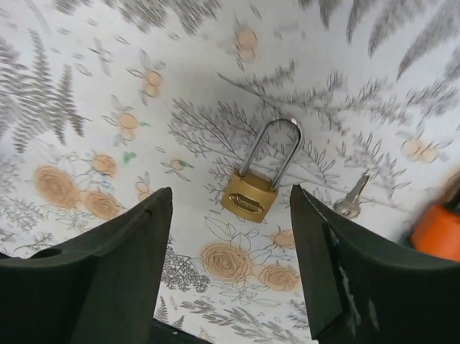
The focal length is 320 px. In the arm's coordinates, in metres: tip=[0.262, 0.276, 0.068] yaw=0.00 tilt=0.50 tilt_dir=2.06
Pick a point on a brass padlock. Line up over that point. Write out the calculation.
Brass padlock: at (248, 196)
Going straight down, the gripper lands at: (253, 151)
Gap right in the image: about 0.000 m
Gap up in the image: about -0.026 m
Image right, in the arm's axes = (cos(yaw), sin(yaw)) = (cos(0.00), sin(0.00)) = (1.000, 0.000)
Image up, in the arm's axes = (-sin(yaw), cos(yaw)) = (0.000, 1.000)
Move = gap right * image right + gap up * image up = 0.000 * (1.000, 0.000) + (-0.026) * (0.000, 1.000) = (0.000, -0.026) m
New position = tip + move = (0.262, 0.276) + (0.000, -0.026) = (0.262, 0.250) m
Distance to move = sqrt(0.000^2 + (-0.026)^2) = 0.026 m
Lined up already (within 0.02 m)? 0.026 >= 0.02, so no
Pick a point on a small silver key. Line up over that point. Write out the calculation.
Small silver key: at (348, 207)
Going straight down, the gripper lands at: (253, 151)
Gap right in the image: about 0.060 m
Gap up in the image: about -0.032 m
Image right, in the arm's axes = (cos(yaw), sin(yaw)) = (cos(0.00), sin(0.00)) = (1.000, 0.000)
Image up, in the arm's axes = (-sin(yaw), cos(yaw)) = (0.000, 1.000)
Move = gap right * image right + gap up * image up = 0.060 * (1.000, 0.000) + (-0.032) * (0.000, 1.000) = (0.060, -0.032) m
New position = tip + move = (0.262, 0.276) + (0.060, -0.032) = (0.322, 0.244) m
Distance to move = sqrt(0.060^2 + (-0.032)^2) = 0.068 m
Lined up already (within 0.02 m)? 0.068 >= 0.02, so no
